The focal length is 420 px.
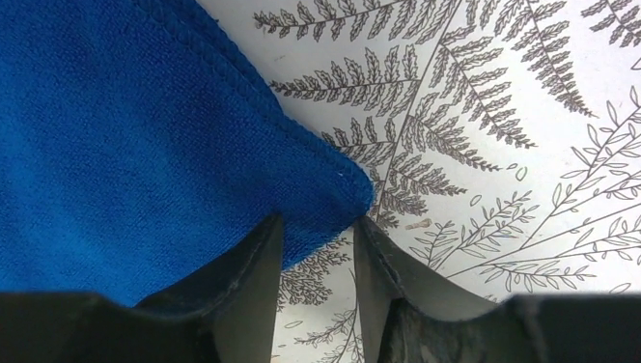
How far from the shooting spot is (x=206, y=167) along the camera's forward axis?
13.8cm

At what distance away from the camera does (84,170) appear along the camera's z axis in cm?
14.2

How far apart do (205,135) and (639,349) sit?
12.0 cm

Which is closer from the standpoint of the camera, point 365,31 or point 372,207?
point 365,31

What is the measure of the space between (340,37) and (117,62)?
6.5 cm

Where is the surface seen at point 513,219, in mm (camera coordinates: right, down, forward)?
(67, 13, 146)

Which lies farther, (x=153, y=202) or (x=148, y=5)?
(x=153, y=202)

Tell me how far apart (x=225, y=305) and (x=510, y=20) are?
10.2 cm

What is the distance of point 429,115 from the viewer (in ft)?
0.42

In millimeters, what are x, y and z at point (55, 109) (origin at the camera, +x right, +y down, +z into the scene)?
(-84, -23, 131)

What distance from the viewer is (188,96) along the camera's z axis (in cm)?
12.5

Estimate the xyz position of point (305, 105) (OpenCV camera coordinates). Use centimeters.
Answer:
(-0.5, -2.4, 13.0)

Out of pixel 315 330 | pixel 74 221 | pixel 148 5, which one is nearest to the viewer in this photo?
pixel 148 5

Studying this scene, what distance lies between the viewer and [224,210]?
0.15 meters

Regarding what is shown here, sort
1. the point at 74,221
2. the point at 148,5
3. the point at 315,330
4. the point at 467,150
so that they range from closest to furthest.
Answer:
the point at 148,5
the point at 467,150
the point at 74,221
the point at 315,330

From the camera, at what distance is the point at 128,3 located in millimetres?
112

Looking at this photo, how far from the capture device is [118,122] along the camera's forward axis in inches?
5.17

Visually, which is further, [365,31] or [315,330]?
[315,330]

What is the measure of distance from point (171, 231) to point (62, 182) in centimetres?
4.0

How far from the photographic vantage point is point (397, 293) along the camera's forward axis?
7.9 cm

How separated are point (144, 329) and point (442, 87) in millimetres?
108

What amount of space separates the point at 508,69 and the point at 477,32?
14 mm

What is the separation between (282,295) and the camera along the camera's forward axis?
0.17 m
